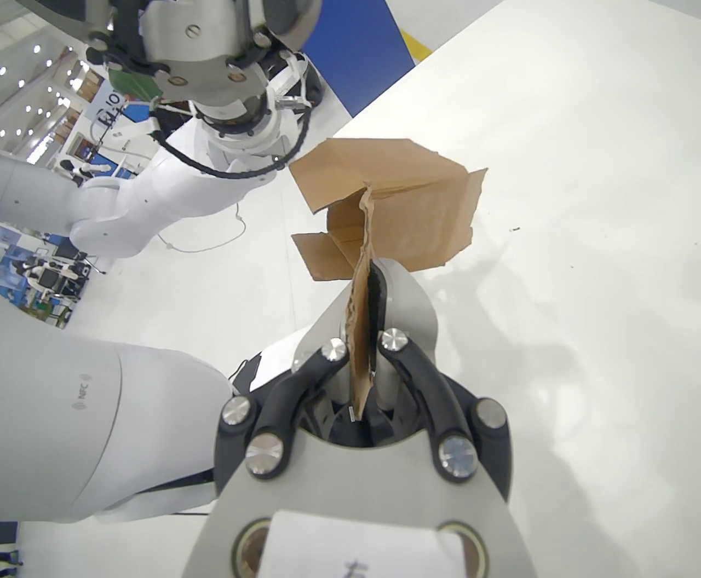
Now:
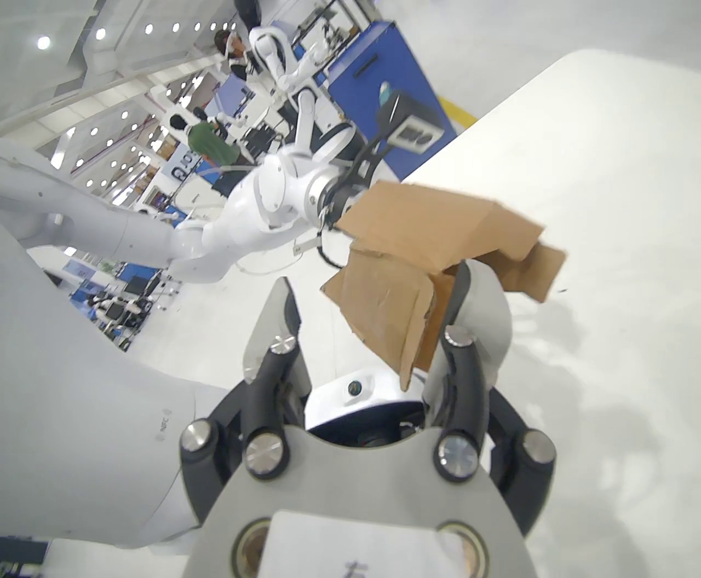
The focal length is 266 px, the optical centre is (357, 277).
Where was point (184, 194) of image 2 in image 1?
[112, 140]
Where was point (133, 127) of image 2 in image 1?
[48, 63]
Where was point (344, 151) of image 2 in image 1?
[296, 87]
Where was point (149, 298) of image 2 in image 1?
[85, 261]
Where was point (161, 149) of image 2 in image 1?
[83, 88]
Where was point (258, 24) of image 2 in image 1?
out of view
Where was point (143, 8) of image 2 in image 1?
out of view
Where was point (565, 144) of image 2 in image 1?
[523, 78]
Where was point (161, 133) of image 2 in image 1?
[81, 69]
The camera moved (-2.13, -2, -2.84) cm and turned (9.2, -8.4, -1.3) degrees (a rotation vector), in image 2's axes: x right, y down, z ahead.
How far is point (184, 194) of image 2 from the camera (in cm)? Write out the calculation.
In image 1: (112, 140)
Lens distortion: too large to triangulate
Depth ≈ 459.7 cm
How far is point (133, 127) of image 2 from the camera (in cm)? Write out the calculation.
In image 1: (48, 63)
Lens distortion: too large to triangulate
Depth ≈ 525.3 cm
